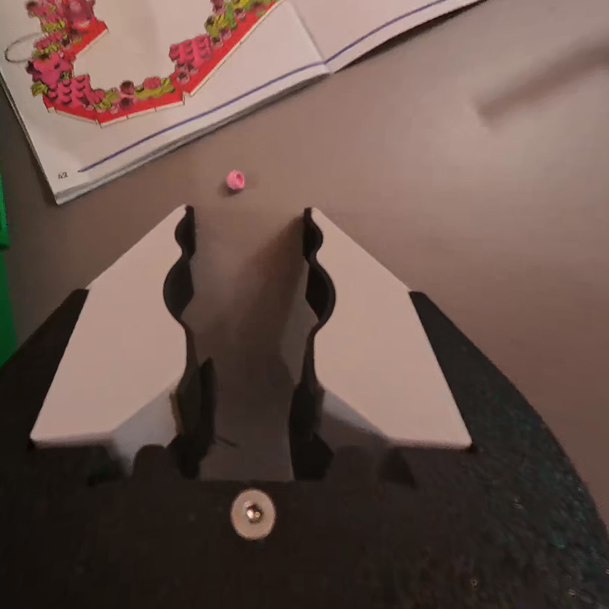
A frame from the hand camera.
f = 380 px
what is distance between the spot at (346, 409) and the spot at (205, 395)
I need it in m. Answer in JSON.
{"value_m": 0.025}
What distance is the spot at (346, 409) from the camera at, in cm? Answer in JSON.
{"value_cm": 7.2}
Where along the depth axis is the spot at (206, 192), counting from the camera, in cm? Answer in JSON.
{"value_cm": 14.6}
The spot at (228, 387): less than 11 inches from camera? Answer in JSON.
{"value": true}
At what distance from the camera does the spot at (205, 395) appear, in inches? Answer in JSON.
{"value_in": 2.8}
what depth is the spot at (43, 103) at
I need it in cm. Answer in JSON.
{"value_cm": 13.1}
